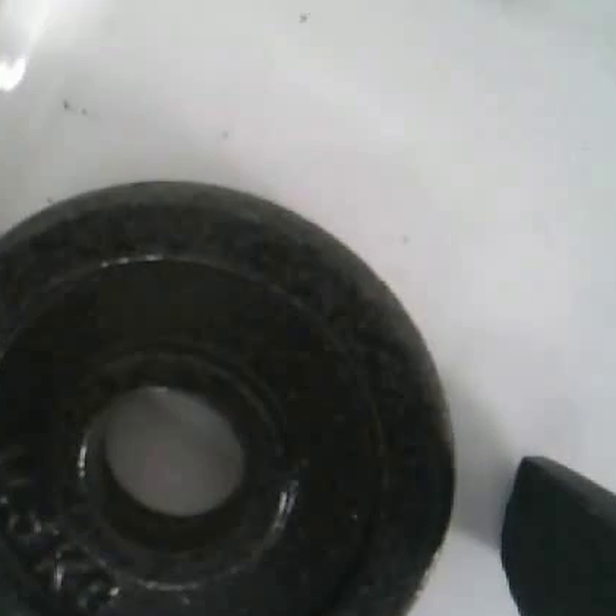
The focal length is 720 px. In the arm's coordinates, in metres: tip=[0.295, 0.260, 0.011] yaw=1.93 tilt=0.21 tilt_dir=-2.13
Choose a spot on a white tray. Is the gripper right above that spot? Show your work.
White tray: pixel (487, 145)
Spot straight below the gripper: (211, 513)
Gap right in the picture ≈ 0.040 m
Gap up in the picture ≈ 0.061 m
Picture right, in the arm's axes = (cos(yaw), sin(yaw)) = (cos(1.93), sin(1.93)) = (-0.352, 0.936)
Picture up, in the arm's axes = (-sin(yaw), cos(yaw)) = (-0.936, -0.352)
Move = gap right × picture right + gap up × picture up = 0.040 × (-0.352, 0.936) + 0.061 × (-0.936, -0.352) = (-0.071, 0.016) m
Target = tip + move = (0.295, 0.260) + (-0.071, 0.016) = (0.224, 0.276) m
Length of the move = √((-0.071)² + 0.016²) = 0.073 m
Lined up (within 0.02 m)? 0.073 ≥ 0.02, so no
